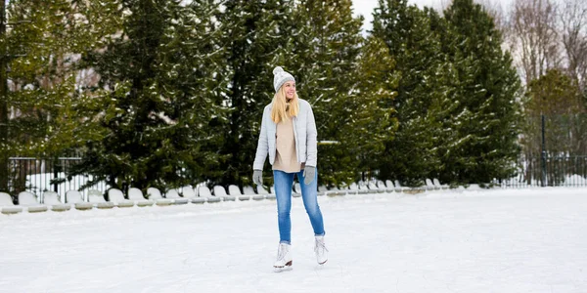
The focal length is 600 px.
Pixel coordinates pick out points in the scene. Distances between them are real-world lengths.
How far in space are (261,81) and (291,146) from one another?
12.3 metres

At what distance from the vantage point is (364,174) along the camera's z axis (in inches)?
947

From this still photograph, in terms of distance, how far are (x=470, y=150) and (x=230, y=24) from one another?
16.3 meters

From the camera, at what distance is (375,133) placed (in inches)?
865

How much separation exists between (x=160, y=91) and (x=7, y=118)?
365cm

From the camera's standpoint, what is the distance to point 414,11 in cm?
2588

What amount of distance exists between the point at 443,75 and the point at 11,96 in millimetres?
18596

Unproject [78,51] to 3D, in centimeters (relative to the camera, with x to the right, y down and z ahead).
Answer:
(-487, -216, 1370)

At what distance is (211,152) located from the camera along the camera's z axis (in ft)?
53.3

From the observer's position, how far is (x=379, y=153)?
24.1m

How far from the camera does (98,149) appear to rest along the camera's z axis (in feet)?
49.3

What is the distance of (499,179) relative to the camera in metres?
29.4

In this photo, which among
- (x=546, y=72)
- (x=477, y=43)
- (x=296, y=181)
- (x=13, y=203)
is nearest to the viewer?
(x=13, y=203)

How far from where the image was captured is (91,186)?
50.0ft

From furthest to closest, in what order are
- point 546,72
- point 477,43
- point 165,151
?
1. point 546,72
2. point 477,43
3. point 165,151

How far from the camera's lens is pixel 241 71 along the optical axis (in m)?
18.9

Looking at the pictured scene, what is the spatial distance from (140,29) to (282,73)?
34.0 feet

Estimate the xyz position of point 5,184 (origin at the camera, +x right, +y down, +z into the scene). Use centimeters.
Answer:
(-640, 84, 1341)

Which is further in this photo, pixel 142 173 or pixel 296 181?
pixel 296 181

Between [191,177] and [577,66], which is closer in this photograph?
[191,177]

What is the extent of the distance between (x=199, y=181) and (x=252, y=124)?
2385mm

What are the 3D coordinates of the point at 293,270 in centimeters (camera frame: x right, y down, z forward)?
(0, 126, 613)

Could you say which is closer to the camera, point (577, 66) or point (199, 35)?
point (199, 35)
